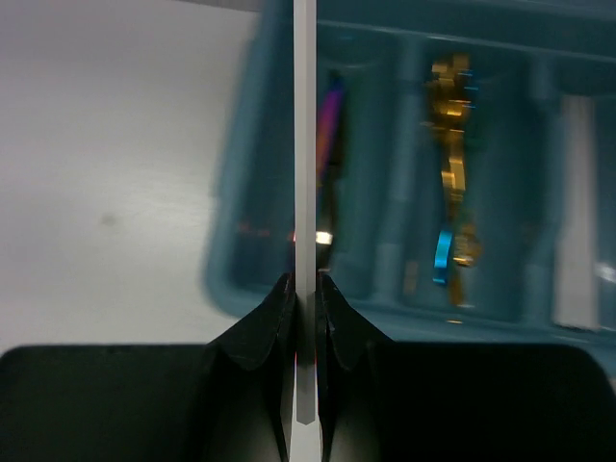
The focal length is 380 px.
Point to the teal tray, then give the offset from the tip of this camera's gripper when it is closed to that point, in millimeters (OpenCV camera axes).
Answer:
[231,279], offset (-51, 14, 116)

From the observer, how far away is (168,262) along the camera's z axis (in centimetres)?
35.4

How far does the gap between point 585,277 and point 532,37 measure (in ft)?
0.723

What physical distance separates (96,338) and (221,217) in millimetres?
182

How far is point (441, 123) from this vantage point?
364mm

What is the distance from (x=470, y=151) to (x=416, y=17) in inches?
5.16

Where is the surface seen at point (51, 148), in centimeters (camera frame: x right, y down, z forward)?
(-25.5, -8.1, 37.7)

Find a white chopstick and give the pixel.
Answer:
[304,144]

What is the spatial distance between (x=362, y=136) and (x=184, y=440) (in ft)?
1.175

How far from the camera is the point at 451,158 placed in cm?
36.0

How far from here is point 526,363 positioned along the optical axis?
32 millimetres

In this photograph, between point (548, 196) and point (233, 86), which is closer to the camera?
point (548, 196)

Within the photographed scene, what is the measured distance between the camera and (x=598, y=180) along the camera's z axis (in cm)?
35.9

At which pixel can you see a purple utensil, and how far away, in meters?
[332, 115], 0.371 meters

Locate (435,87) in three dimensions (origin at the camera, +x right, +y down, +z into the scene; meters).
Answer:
(0.126, -0.137, 0.362)

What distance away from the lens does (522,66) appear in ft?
1.146

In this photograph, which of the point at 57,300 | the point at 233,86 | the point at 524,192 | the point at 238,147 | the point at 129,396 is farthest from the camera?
the point at 233,86

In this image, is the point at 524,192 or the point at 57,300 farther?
the point at 57,300

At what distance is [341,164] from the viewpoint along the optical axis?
0.365 metres

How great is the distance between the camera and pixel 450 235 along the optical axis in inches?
13.67
